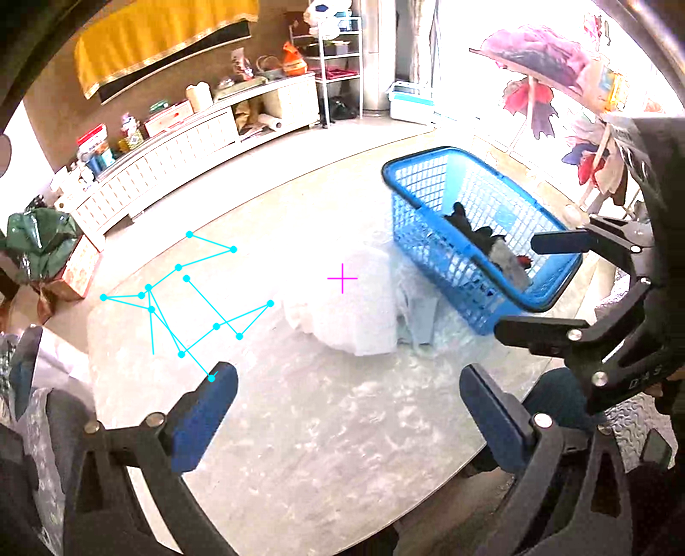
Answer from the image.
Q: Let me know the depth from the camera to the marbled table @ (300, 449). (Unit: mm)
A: 271 millimeters or so.
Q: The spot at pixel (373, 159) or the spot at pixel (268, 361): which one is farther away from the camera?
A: It's the spot at pixel (373, 159).
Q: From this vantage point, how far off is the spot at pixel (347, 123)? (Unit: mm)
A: The spot at pixel (347, 123) sits about 1662 millimeters away.
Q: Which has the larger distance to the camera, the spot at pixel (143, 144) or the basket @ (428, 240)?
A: The spot at pixel (143, 144) is further away.
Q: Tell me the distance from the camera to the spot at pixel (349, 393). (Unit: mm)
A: The spot at pixel (349, 393) sits about 308 millimeters away.
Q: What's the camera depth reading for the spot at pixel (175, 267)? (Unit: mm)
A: Roughly 432 millimeters from the viewpoint.
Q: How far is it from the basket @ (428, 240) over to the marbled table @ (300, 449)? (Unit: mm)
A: The distance is about 308 millimeters.
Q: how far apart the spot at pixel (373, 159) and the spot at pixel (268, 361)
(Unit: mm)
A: I get 512 millimeters.
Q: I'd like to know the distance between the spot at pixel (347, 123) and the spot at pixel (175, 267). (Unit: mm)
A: They're about 1729 millimeters apart.
